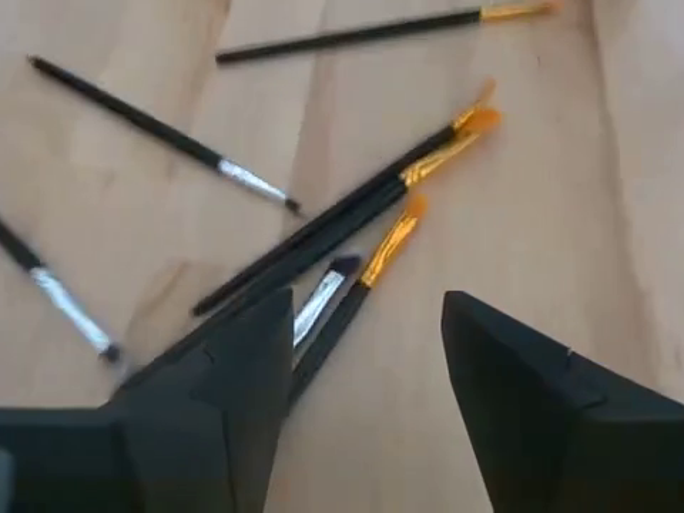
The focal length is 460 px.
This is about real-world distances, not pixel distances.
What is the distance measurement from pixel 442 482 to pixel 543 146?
144mm

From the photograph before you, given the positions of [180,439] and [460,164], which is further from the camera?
[460,164]

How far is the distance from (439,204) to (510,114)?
0.198 feet

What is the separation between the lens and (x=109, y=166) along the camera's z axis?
0.185 meters

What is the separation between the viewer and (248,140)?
0.194m

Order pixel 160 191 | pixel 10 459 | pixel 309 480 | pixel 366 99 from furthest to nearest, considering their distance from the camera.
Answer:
pixel 366 99 → pixel 160 191 → pixel 309 480 → pixel 10 459

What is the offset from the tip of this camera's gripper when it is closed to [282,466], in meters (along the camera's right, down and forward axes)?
(-0.027, 0.047, 0.036)

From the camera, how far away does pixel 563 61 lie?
0.225 meters

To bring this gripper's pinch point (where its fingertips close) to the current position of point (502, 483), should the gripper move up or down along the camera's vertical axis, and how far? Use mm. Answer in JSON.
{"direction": "down", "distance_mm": 20}

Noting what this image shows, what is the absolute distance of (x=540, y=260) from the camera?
181 mm

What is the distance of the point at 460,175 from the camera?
194 millimetres

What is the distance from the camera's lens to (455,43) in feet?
0.738

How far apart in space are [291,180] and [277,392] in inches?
4.58

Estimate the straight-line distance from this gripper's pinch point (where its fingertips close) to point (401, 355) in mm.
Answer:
56

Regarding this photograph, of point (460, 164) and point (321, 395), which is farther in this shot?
point (460, 164)

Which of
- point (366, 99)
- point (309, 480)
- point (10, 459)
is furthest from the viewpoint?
point (366, 99)

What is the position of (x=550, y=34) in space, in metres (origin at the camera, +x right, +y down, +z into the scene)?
(0.104, -0.111, 0.232)

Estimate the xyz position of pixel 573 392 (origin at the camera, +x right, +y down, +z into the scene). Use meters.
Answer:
(0.031, 0.019, 0.063)

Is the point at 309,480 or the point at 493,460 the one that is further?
the point at 309,480

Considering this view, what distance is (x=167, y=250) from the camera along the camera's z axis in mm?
172

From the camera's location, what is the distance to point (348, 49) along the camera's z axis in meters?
0.219

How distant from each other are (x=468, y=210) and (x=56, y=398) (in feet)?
0.535

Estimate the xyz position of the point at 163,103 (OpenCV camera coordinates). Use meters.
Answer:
(-0.078, -0.067, 0.199)

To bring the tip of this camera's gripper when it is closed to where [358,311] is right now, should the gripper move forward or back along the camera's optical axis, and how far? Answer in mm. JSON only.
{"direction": "forward", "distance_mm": 58}

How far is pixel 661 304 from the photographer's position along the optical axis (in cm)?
17.7

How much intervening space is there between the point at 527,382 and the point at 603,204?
15.2 centimetres
